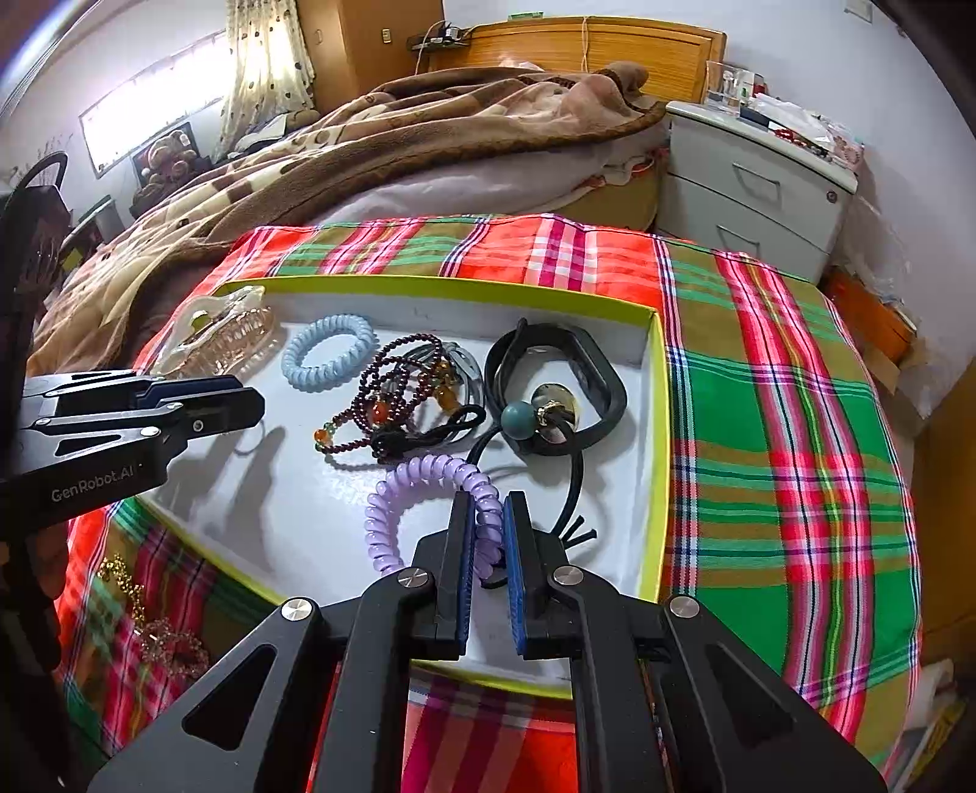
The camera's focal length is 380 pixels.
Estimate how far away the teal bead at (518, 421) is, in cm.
12.7
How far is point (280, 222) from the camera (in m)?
0.401
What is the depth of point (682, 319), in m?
0.190
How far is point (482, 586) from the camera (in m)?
0.117
